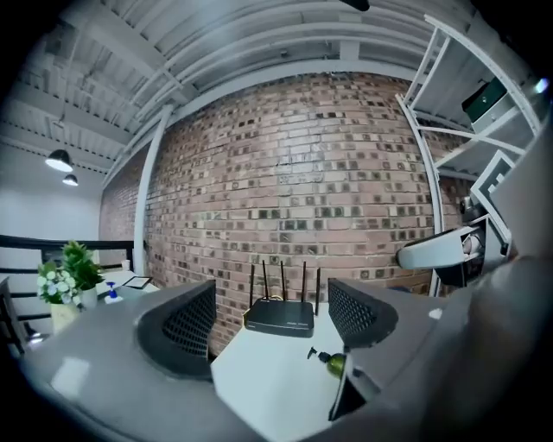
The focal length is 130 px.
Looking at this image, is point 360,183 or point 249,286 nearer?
point 360,183

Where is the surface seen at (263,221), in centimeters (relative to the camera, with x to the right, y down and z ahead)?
(-6.4, 1.4, 68.2)

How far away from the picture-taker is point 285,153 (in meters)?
0.69

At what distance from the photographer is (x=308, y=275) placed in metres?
0.59

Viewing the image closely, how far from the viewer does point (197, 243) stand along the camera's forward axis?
2.601ft

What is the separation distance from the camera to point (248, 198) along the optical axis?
719 millimetres

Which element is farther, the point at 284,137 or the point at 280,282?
the point at 284,137

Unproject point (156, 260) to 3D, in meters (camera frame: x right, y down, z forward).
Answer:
(-1.100, 0.385, 0.928)

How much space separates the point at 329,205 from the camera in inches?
23.69

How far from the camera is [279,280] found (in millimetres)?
629

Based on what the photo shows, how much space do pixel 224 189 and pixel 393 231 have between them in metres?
0.96

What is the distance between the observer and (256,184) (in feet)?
2.35

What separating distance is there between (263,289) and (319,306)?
0.976ft

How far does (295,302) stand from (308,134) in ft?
2.86

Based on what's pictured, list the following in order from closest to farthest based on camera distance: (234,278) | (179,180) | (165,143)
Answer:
1. (234,278)
2. (179,180)
3. (165,143)

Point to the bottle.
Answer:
(334, 363)

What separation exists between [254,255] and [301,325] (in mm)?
409

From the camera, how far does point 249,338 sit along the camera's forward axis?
13.18 inches
